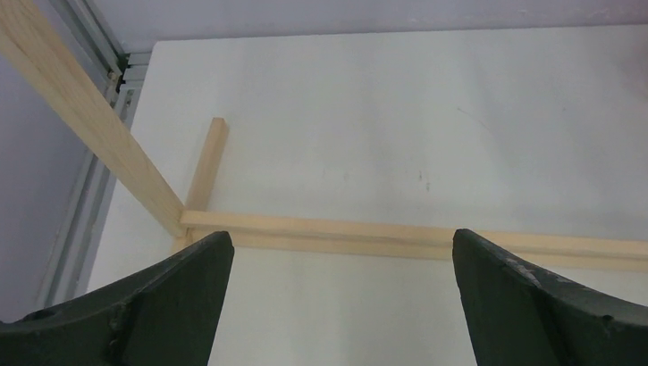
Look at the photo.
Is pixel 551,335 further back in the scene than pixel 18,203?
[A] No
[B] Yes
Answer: [A] No
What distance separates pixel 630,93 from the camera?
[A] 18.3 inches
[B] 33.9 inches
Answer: [A] 18.3 inches
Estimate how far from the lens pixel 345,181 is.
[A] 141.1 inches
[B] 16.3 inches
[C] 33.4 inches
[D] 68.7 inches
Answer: [B] 16.3 inches
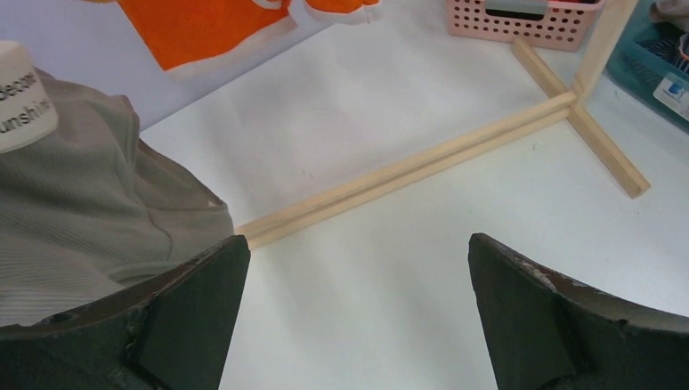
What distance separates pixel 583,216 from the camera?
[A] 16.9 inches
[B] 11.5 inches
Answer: [A] 16.9 inches
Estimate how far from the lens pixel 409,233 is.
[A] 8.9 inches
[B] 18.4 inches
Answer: [B] 18.4 inches
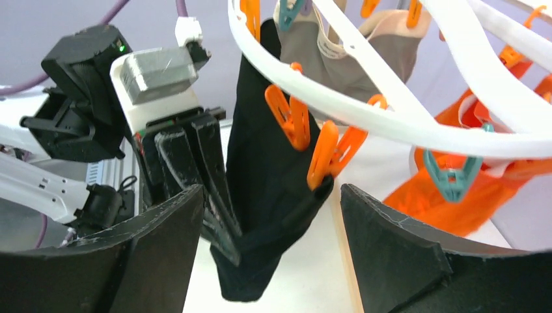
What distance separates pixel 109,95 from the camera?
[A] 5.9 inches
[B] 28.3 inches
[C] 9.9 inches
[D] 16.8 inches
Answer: [C] 9.9 inches
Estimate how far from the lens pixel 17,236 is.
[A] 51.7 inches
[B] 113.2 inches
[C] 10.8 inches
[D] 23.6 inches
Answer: [D] 23.6 inches
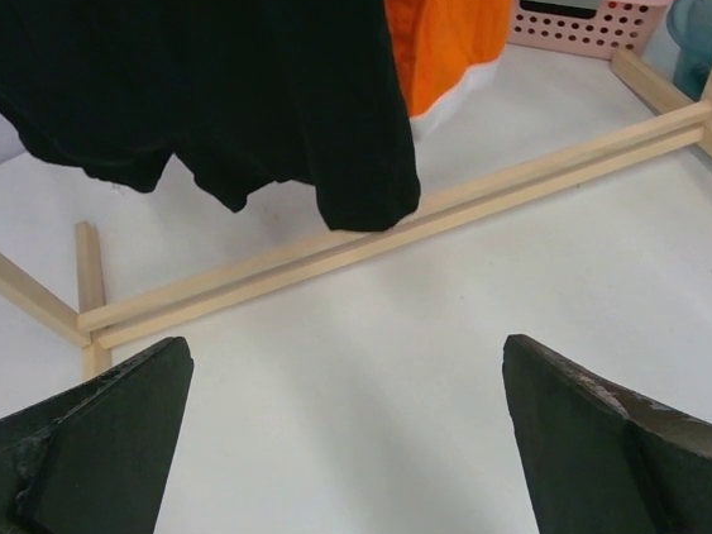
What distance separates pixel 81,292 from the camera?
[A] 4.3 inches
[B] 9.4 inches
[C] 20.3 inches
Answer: [C] 20.3 inches
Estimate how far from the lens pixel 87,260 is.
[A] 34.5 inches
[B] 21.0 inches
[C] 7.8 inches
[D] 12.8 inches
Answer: [B] 21.0 inches
